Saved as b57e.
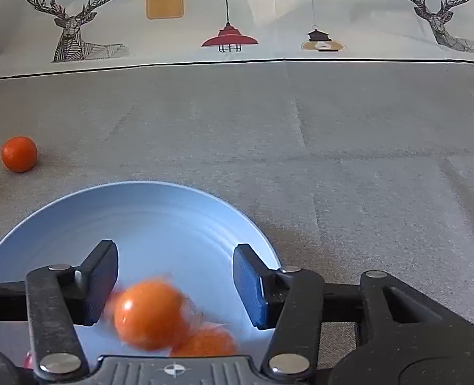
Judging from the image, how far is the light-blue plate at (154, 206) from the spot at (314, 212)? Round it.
about 12 cm

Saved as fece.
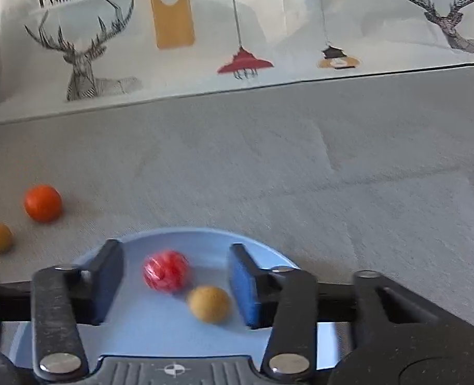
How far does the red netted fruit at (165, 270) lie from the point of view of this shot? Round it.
about 26 cm

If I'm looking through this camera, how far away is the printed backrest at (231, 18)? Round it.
about 55 cm

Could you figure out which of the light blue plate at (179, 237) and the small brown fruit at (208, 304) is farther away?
the light blue plate

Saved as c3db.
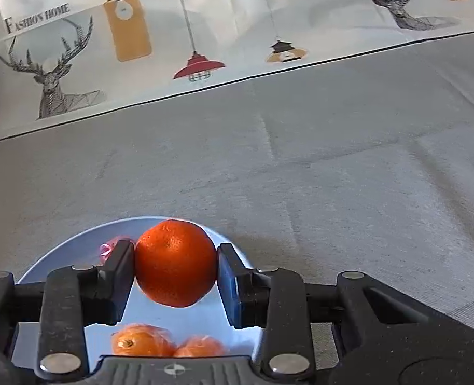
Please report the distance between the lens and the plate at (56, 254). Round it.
about 30 cm

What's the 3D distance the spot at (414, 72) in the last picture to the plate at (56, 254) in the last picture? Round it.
about 47 cm

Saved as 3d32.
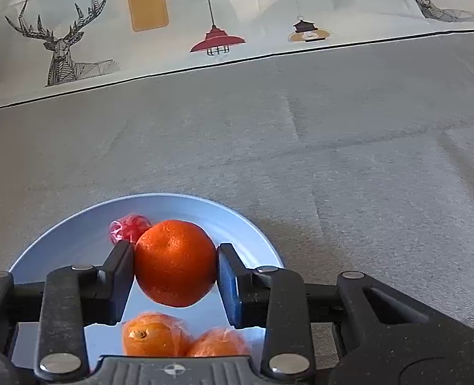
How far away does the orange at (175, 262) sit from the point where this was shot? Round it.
about 13 cm

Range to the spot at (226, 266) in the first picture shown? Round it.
about 26 cm

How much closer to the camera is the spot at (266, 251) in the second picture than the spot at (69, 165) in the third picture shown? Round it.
19 cm

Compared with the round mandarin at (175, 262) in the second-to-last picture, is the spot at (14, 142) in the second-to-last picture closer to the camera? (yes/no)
no

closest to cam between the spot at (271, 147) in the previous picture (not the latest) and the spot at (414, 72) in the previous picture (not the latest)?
the spot at (271, 147) in the previous picture (not the latest)

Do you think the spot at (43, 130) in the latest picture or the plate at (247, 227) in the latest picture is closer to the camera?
the plate at (247, 227) in the latest picture

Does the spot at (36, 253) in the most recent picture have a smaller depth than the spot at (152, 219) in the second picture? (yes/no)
yes

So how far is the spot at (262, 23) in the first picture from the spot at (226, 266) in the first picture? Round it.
about 43 cm

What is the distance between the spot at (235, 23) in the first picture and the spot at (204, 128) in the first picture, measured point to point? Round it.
about 26 cm

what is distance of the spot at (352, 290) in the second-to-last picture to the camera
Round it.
about 9 cm

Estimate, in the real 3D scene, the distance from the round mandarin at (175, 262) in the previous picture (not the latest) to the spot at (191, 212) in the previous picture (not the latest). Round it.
about 23 cm

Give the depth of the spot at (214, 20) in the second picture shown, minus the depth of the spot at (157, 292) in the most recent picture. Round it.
42 cm

